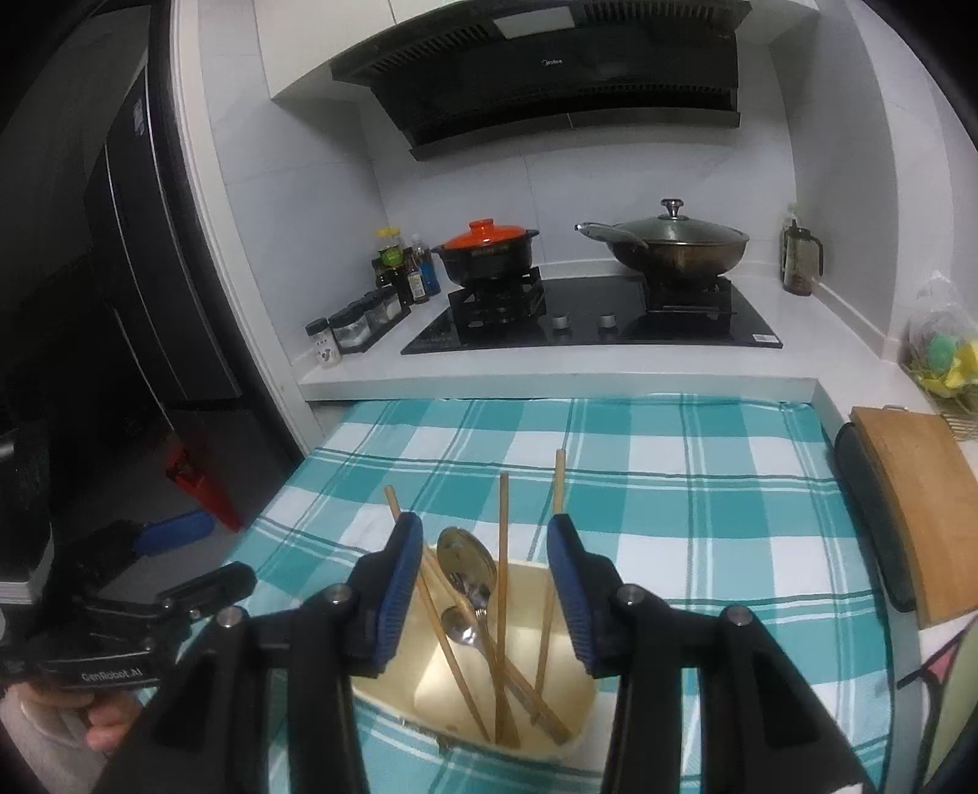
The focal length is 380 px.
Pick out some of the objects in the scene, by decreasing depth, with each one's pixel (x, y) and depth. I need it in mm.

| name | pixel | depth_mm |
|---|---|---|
| seasoning jar | [392, 304] | 970 |
| seasoning jar | [373, 304] | 892 |
| seasoning jar | [349, 325] | 823 |
| seasoning jar | [328, 353] | 797 |
| black gas stove | [531, 311] | 792 |
| black pot | [476, 264] | 752 |
| metal spoon | [454, 623] | 315 |

